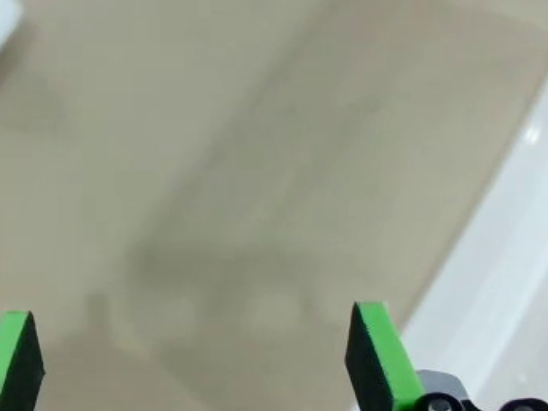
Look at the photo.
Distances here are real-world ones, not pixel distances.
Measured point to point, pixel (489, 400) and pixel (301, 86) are 7.9 inches apart.
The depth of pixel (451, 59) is 12.0 inches.
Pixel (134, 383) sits 10.0 inches from the camera.
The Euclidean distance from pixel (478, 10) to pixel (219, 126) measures 6.7 inches.
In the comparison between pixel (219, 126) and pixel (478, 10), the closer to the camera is pixel (219, 126).
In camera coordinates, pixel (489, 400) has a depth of 11.9 inches.
